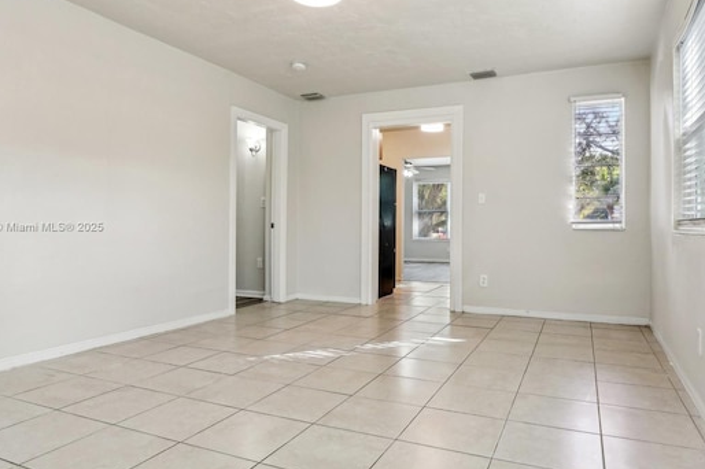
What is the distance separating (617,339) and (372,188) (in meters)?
2.95

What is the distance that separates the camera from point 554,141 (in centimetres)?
451

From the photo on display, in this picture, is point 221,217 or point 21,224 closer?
point 21,224

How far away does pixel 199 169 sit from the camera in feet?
14.2

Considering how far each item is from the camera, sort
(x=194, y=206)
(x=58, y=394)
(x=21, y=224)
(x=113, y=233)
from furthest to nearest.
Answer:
(x=194, y=206)
(x=113, y=233)
(x=21, y=224)
(x=58, y=394)

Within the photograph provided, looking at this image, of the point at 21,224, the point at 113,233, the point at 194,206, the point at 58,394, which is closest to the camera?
the point at 58,394

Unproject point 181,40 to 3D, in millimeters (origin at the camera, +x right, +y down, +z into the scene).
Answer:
(-1431, -1633, 3879)

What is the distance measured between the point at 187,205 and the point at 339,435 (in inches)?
112

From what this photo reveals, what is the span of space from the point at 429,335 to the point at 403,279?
426 cm

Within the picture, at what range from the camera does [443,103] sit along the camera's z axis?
4.98 m

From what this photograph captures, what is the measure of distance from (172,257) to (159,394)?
69.7 inches

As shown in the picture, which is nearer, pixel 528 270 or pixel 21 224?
pixel 21 224

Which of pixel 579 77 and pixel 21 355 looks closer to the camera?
pixel 21 355

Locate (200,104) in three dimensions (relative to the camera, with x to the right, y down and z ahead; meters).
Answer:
(-1.41, -1.22, 4.32)

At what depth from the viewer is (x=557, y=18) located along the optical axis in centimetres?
335

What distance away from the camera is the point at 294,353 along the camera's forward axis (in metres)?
3.34

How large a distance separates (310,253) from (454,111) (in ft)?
7.86

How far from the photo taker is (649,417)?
7.15 ft

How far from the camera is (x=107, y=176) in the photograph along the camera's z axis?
3511mm

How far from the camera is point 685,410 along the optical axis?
2249 millimetres

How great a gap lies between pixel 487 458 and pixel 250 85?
431 cm

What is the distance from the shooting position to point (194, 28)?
11.9 feet

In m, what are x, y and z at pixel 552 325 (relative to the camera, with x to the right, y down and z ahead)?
(1.86, 0.85, 4.23)
